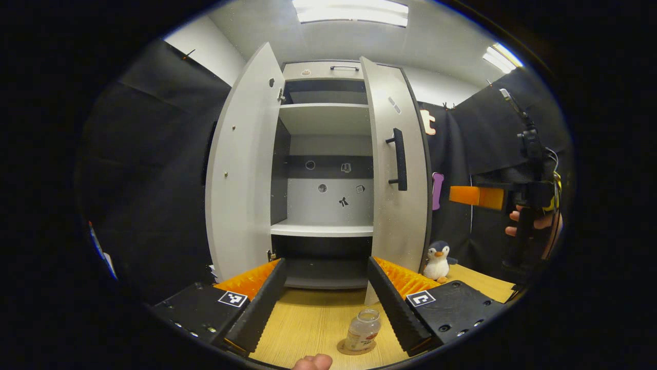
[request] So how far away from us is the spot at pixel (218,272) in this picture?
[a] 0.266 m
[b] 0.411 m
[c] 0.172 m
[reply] c
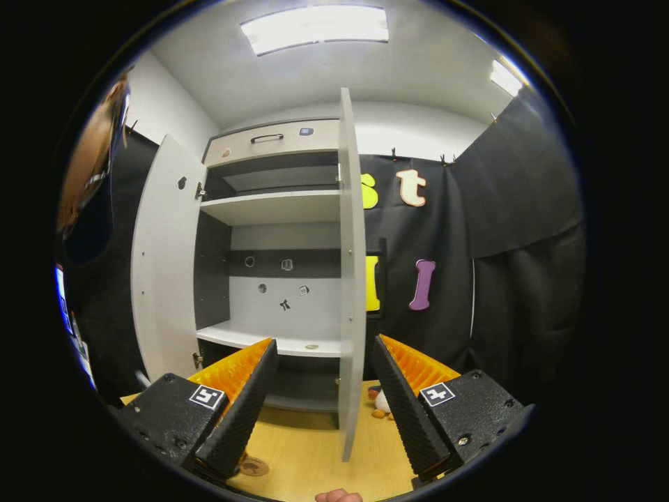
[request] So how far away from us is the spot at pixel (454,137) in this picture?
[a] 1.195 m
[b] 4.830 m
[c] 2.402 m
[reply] a
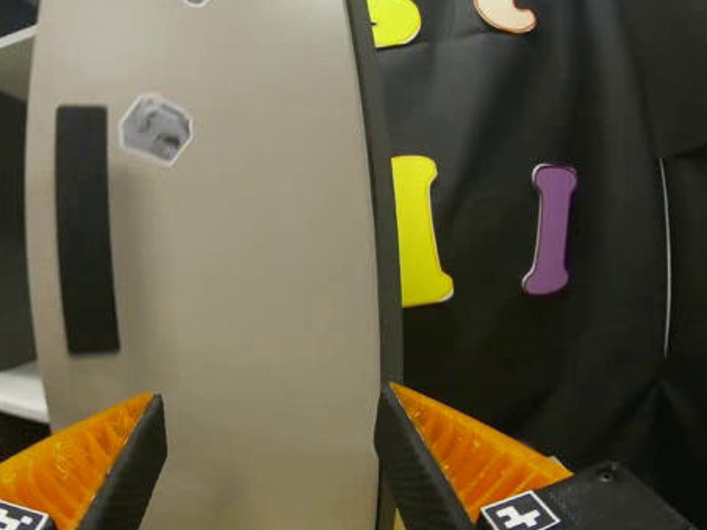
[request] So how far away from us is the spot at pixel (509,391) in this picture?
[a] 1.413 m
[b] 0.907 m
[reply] b
